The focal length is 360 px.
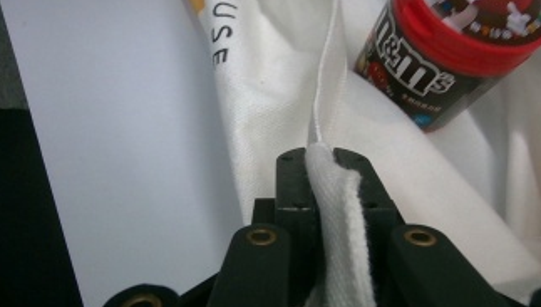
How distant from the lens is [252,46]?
18.3 cm

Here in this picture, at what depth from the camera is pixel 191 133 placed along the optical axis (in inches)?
7.41

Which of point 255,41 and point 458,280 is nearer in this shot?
point 458,280

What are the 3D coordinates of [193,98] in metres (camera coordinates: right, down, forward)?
(-0.041, -0.029, 0.196)

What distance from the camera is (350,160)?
0.099 m

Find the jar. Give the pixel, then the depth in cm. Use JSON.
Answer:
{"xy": [453, 34], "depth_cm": 13.1}

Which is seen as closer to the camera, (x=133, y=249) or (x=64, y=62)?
(x=133, y=249)

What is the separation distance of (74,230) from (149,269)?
0.126 ft

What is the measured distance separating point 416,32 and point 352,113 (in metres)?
0.040

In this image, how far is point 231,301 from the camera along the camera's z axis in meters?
0.057

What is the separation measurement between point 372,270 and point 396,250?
0.011m

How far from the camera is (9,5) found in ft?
0.676

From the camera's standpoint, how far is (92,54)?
200 mm

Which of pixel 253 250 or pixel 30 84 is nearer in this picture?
pixel 253 250

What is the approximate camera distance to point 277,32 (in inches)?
7.54

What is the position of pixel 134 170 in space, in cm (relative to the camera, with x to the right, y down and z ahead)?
(-6.5, 0.8, 17.9)

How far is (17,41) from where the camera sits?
0.652 feet

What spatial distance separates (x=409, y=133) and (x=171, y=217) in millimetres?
113
